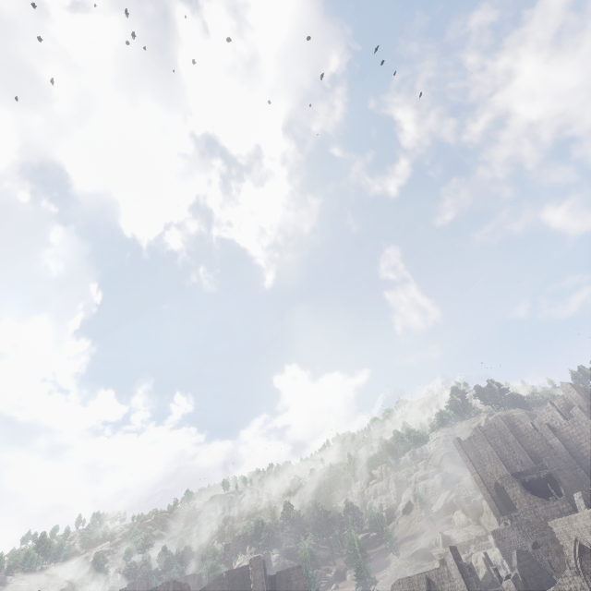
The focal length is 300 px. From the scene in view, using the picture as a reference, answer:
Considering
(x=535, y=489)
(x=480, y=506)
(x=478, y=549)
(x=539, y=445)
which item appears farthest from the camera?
(x=480, y=506)

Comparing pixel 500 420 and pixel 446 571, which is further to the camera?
pixel 500 420

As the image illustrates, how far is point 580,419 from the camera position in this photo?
40344 mm

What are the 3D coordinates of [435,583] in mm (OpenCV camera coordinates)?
(16245, 33401, 34312)

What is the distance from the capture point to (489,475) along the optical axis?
4891 cm

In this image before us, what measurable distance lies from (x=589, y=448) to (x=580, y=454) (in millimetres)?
1505

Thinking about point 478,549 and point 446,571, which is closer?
point 446,571

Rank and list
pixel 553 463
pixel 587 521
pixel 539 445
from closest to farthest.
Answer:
pixel 587 521, pixel 553 463, pixel 539 445

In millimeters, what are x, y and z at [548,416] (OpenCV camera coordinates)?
(43722, 20945, 50969)

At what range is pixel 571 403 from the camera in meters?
48.8

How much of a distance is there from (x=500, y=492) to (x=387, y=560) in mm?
49885

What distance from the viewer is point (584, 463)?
39594 millimetres

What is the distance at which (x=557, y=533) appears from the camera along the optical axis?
26125 mm

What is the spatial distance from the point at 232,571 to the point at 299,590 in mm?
10752

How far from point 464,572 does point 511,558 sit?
16870 mm

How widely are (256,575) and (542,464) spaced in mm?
41275

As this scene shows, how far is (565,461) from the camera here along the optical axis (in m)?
40.9

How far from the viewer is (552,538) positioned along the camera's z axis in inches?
1331

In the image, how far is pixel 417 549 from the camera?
235ft

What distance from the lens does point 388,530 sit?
247 feet

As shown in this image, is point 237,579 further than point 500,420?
No

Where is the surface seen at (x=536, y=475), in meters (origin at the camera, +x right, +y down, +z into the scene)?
(29.96, 22.28, 36.66)

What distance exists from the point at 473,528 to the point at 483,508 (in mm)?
4819
